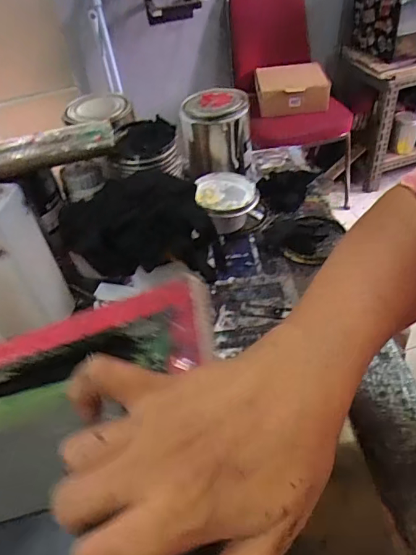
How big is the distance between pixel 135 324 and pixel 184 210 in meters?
0.22

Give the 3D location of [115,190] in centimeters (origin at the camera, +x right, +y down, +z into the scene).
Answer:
(-10.5, -10.0, 50.4)

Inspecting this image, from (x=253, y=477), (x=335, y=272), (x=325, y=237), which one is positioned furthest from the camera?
(x=325, y=237)

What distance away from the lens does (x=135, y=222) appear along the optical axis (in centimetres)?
51.6

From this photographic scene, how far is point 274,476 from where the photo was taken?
0.20 metres

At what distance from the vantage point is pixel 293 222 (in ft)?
2.21

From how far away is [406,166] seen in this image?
7.180ft

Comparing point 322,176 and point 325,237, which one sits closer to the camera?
point 325,237

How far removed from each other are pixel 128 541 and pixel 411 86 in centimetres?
215.4

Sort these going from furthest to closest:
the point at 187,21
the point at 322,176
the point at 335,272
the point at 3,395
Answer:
the point at 322,176
the point at 187,21
the point at 3,395
the point at 335,272

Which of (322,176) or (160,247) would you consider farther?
(322,176)

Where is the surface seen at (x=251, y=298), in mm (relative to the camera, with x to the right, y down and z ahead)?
(58, 28, 585)

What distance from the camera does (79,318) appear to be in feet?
1.27

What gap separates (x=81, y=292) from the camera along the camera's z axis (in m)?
0.61

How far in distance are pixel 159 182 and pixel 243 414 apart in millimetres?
379

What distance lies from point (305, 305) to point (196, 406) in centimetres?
9.1

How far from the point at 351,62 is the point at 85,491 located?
2003 millimetres

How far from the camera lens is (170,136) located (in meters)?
0.62

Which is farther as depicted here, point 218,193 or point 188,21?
point 188,21

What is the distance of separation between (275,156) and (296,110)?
1.01 metres

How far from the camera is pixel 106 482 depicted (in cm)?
19.5

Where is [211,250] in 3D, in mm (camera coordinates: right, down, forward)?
(6, -40, 659)

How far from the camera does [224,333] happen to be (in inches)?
21.84
